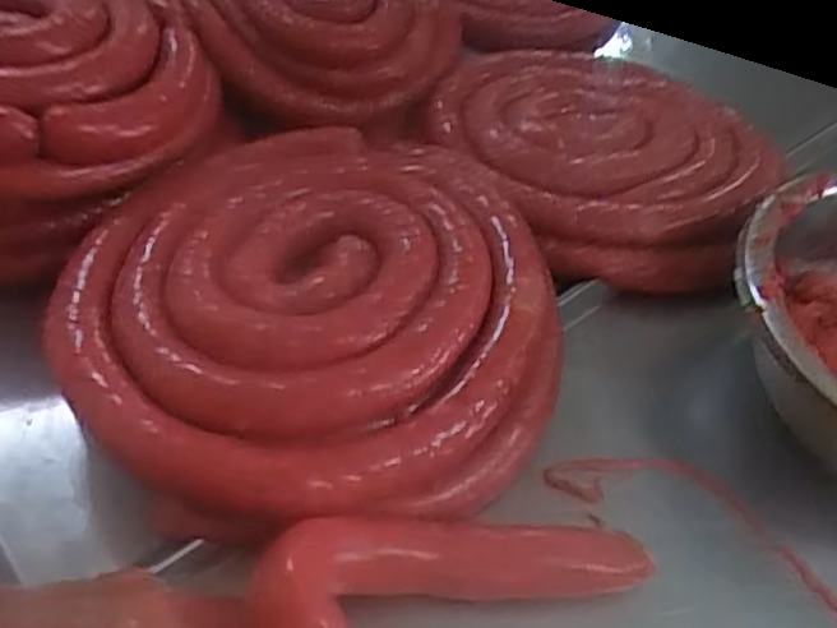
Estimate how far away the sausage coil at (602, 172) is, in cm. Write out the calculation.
Endpoints: (426, 102), (734, 263)
True size ≈ 30.8 cm
Size in the image = √((734 - 426)² + (263 - 102)²) = 348 px
Focal length ≈ 800 px
Depth = focal length × true size / size in the image = 800 × 30.8 / 348 = 70.8 cm
